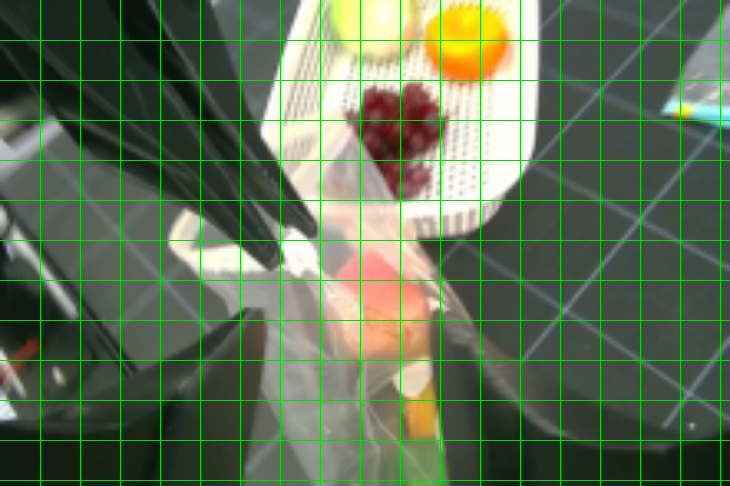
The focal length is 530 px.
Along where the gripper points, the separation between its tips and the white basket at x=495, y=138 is 34 centimetres.
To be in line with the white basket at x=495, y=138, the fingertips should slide 14 centimetres right.
